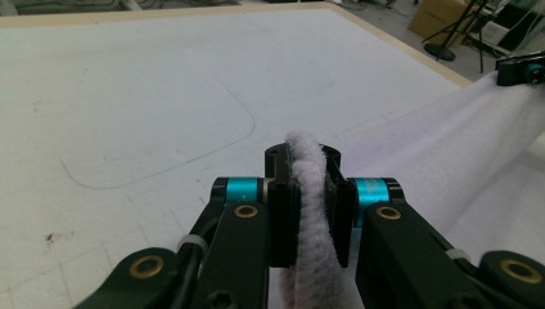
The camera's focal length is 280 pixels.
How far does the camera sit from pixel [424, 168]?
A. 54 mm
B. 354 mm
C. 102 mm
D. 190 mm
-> D
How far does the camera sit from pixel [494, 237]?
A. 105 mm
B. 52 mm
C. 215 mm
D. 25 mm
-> C
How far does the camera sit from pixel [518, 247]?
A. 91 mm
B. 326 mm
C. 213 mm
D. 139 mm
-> C
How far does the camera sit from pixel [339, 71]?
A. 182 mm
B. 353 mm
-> B
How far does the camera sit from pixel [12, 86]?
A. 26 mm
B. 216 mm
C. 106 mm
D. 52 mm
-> B
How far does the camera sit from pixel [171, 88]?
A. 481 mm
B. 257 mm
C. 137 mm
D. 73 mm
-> B
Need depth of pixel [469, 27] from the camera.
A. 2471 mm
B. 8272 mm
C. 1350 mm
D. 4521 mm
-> A
